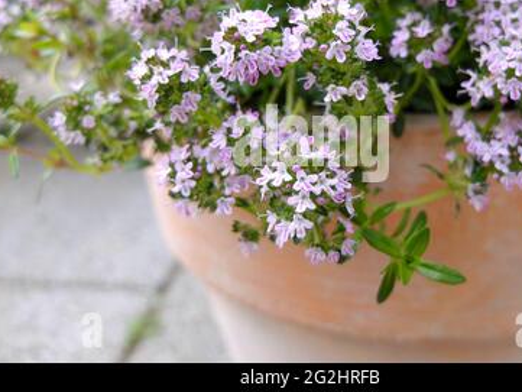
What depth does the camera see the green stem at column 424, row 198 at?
0.314 m
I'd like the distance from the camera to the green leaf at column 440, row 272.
0.291 m
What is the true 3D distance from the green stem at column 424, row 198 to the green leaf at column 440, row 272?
0.028 m
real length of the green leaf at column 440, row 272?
0.012 m
